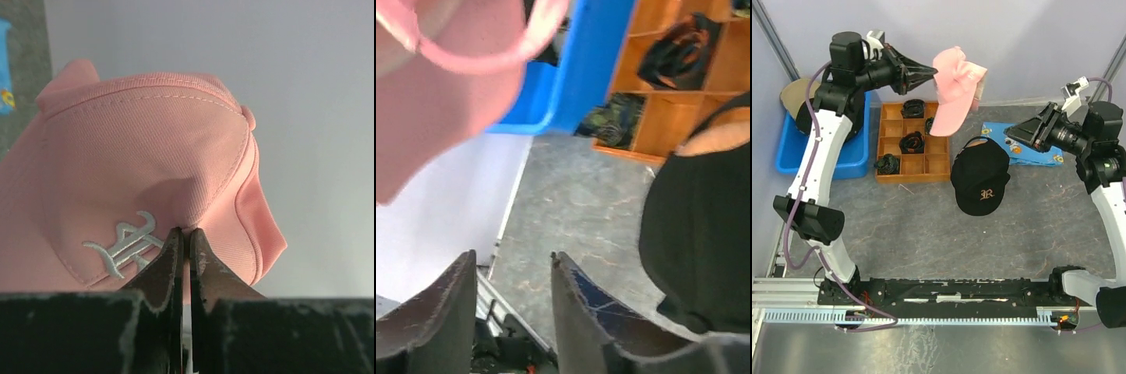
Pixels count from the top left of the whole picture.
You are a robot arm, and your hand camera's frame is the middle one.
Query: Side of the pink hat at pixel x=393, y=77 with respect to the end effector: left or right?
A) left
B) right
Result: A)
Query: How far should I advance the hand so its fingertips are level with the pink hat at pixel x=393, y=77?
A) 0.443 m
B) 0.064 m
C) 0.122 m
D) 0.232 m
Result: C)
